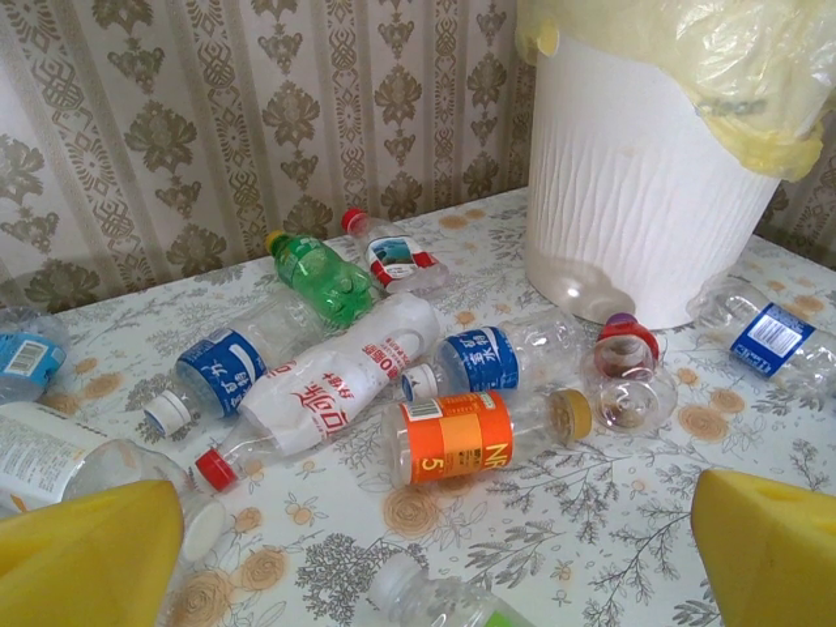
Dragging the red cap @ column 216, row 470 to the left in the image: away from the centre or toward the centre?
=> away from the centre
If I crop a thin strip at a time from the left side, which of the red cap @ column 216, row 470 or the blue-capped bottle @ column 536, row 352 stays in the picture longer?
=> the blue-capped bottle
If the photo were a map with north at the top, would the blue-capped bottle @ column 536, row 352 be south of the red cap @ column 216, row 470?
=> no
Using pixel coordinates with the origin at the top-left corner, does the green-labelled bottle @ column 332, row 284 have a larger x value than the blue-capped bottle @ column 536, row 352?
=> no
